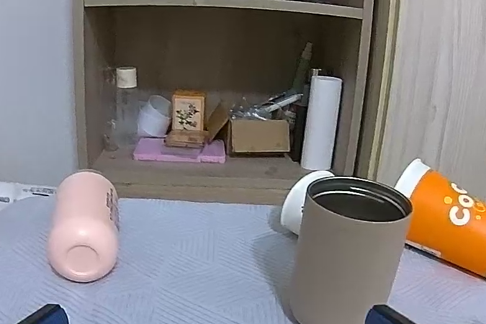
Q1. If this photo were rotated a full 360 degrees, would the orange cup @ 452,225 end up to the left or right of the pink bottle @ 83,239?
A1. right

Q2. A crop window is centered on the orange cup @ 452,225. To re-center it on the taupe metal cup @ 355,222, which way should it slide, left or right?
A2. left

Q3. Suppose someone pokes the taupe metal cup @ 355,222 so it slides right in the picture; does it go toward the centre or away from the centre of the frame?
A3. away from the centre

